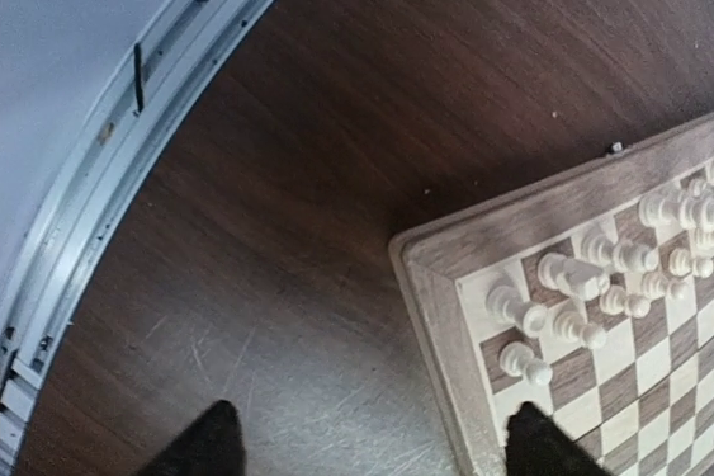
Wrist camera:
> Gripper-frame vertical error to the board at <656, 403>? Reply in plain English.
It's 4.5in down.
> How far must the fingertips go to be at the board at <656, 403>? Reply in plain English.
9.0in.
